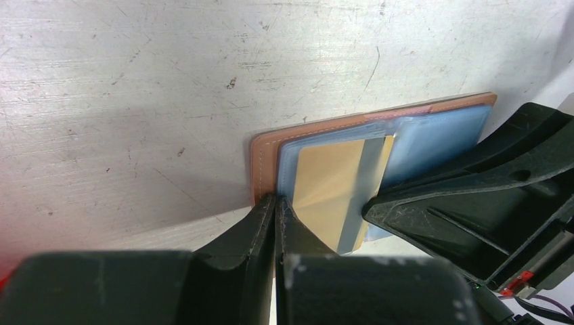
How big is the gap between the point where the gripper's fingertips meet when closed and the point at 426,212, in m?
0.087

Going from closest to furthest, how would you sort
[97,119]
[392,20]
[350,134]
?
[97,119] → [392,20] → [350,134]

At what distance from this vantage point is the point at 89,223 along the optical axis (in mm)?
118

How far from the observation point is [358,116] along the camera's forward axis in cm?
14.3

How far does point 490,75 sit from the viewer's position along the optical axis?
16.9 cm

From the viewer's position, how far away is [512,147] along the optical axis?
0.546 feet

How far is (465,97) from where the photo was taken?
17.1 cm

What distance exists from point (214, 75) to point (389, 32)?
0.076 meters

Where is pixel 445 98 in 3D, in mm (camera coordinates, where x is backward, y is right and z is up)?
(-165, 90, 38)

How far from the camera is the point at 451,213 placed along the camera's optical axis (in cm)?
16.4

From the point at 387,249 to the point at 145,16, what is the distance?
9.62 inches

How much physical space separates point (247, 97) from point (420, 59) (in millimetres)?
87

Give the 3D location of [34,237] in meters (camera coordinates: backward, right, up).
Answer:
(-0.111, -0.096, -0.027)

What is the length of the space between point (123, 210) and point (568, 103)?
32.5cm

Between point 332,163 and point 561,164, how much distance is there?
0.356ft

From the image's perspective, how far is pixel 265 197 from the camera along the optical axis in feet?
0.444

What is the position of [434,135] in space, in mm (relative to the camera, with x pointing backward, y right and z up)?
(-169, 87, 18)

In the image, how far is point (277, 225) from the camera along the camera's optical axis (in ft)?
0.327

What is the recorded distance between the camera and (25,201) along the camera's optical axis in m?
0.102

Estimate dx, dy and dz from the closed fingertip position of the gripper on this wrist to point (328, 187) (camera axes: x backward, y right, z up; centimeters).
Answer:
(-0.7, 2.8, 0.5)

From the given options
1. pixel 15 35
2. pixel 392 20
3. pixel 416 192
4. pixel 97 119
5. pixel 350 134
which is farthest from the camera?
pixel 416 192

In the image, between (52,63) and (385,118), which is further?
(385,118)

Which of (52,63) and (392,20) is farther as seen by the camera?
(392,20)

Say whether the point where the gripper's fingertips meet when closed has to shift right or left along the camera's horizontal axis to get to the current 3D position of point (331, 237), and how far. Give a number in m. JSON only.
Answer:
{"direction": "right", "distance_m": 0.034}

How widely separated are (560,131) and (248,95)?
163 millimetres

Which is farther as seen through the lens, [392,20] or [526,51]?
[526,51]

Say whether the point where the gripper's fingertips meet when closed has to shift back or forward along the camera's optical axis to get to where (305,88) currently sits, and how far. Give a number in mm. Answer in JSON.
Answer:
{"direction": "back", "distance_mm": 27}
